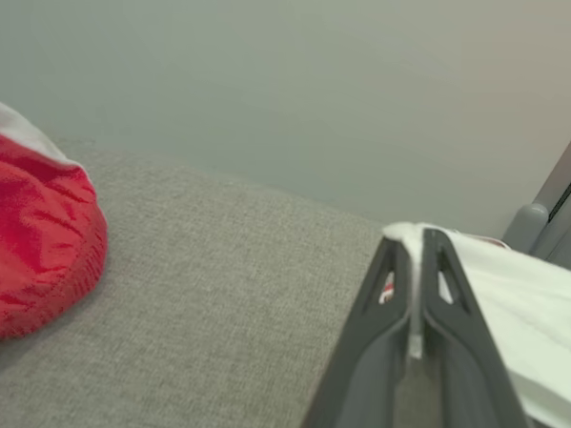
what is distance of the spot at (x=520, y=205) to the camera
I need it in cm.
Looks like 53.7 cm.
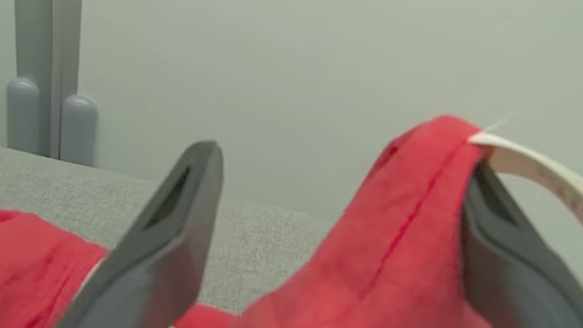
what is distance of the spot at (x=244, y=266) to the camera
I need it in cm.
Looks like 34.3 cm.
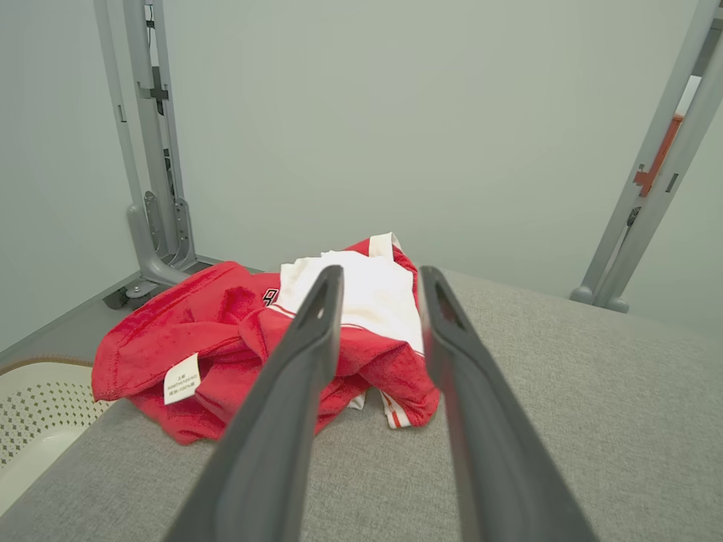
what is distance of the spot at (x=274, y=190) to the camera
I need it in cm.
Looks like 87.5 cm.
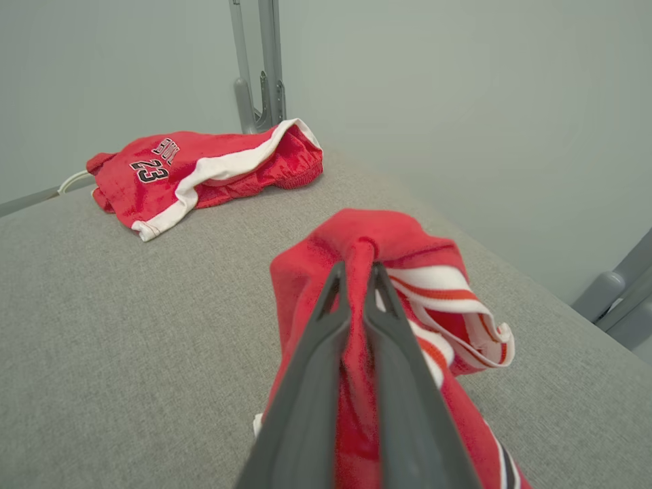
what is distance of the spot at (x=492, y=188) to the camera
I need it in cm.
Looks like 62.3 cm.
